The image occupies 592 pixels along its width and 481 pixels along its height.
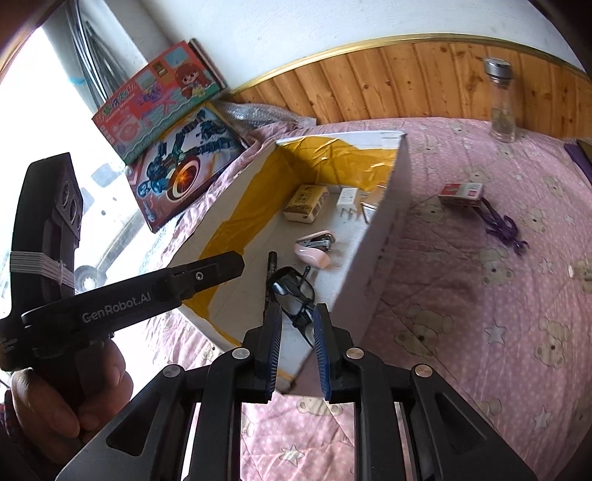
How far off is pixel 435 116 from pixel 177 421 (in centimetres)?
68.9

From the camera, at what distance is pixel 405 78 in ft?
1.30

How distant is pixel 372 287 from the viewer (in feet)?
0.66

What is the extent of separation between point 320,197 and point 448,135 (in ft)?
1.10

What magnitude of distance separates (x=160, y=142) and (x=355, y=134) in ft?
2.46

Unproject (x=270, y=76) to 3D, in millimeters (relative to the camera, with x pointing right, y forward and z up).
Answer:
(-83, 577, 567)

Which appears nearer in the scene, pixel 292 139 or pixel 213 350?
pixel 213 350

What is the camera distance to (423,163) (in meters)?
0.36

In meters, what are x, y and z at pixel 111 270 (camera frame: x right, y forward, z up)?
(-0.835, 0.778, -0.088)

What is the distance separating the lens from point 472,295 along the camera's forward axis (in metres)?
0.20

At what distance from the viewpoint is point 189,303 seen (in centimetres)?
28.7

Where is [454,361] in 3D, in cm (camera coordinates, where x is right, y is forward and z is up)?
(15.8, 16.6, -11.0)

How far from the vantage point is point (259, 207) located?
37.0 cm

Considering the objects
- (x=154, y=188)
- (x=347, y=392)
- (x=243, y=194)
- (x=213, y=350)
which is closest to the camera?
(x=347, y=392)

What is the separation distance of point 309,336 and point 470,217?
0.27m

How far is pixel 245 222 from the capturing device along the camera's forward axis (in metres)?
0.35

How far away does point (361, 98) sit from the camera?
1.693 ft

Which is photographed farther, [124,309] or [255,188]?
[255,188]

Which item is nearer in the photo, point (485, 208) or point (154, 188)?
point (485, 208)

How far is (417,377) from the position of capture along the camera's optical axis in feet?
0.20

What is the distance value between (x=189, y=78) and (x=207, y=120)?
20.8 centimetres

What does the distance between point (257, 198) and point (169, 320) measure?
0.29 metres

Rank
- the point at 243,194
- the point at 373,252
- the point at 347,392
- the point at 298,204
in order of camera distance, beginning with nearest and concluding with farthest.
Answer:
the point at 347,392 → the point at 373,252 → the point at 243,194 → the point at 298,204
